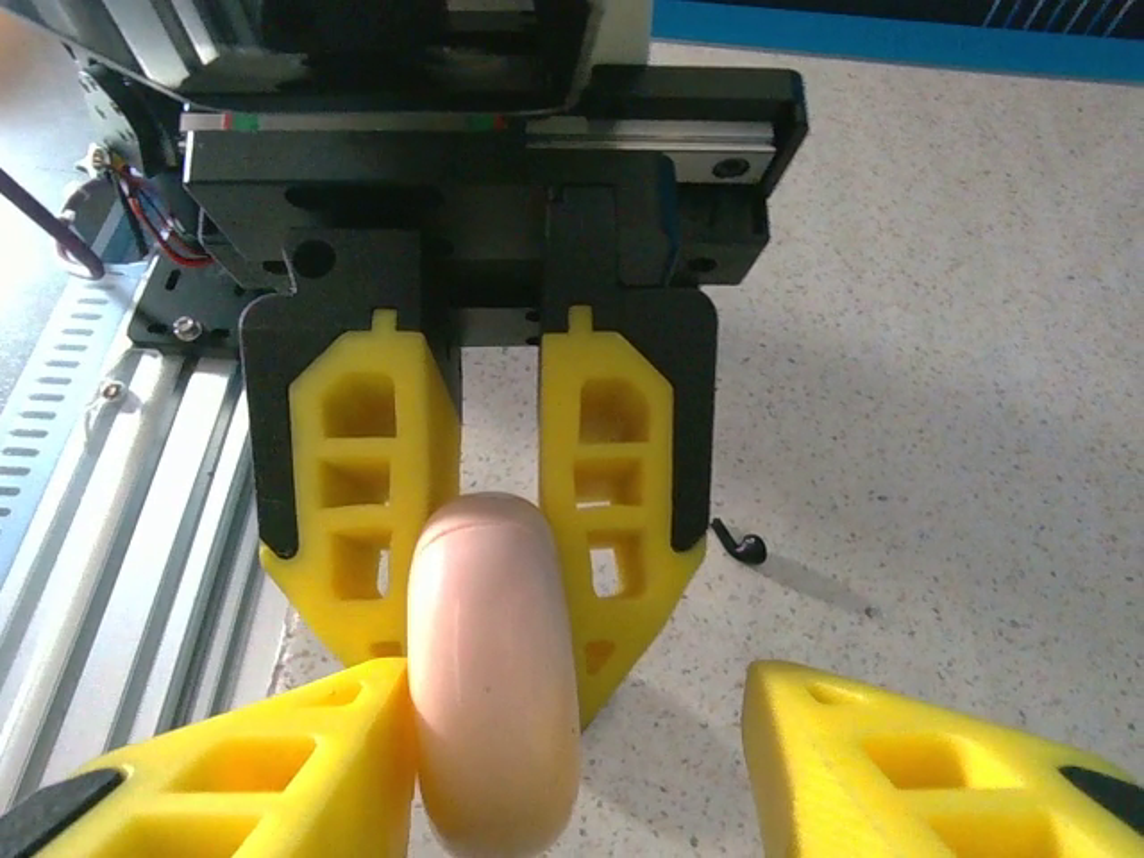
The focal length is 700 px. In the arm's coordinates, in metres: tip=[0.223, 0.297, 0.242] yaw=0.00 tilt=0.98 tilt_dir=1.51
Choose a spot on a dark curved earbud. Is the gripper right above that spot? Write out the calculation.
Dark curved earbud: at (748, 549)
Going straight down, the gripper lands at: (585, 696)
Gap right in the image ≈ 0.102 m
Gap up in the image ≈ 0.107 m
Image right, in the arm's axes = (cos(yaw), sin(yaw)) = (cos(0.00), sin(0.00)) = (1.000, 0.000)
Image up, in the arm's axes = (-sin(yaw), cos(yaw)) = (0.000, 1.000)
Move = gap right · image right + gap up · image up = 0.102 · (1.000, 0.000) + 0.107 · (0.000, 1.000) = (0.102, 0.107) m
New position = tip + move = (0.223, 0.297) + (0.102, 0.107) = (0.325, 0.404) m
Length of the move = √(0.102² + 0.107²) = 0.148 m
Lined up (within 0.02 m)? 0.148 ≥ 0.02, so no
